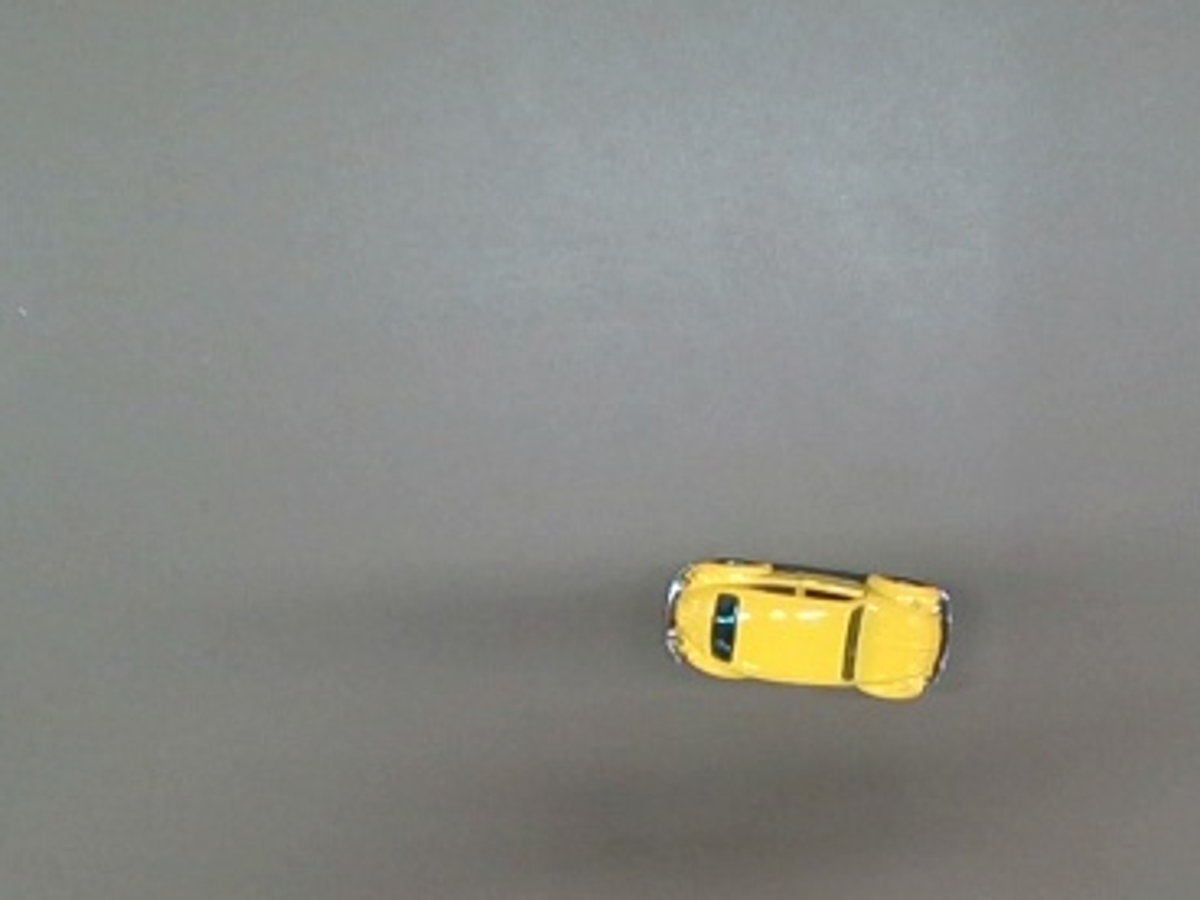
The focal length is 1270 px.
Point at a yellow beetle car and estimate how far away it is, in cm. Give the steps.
Position in the image: (745, 621)
Endpoints: (665, 608), (947, 645)
Apparent span = sqrt((947 - 665)^2 + (645 - 608)^2) = 284 px
Real span ≈ 11.3 cm
Distance = focal length * real span / apparent span = 1270 * 11.3 / 284 = 50.5 cm
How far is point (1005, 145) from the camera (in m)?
0.480
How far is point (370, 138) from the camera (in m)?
0.476
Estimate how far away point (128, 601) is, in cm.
51.2
